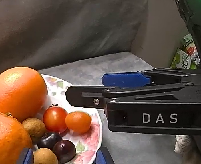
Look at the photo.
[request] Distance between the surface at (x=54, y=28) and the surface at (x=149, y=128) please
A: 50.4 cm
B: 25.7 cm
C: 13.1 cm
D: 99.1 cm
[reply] B: 25.7 cm
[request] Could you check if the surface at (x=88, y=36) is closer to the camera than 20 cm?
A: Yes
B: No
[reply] B: No
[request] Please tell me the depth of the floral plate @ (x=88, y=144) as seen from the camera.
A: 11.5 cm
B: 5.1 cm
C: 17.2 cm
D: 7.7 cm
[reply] C: 17.2 cm
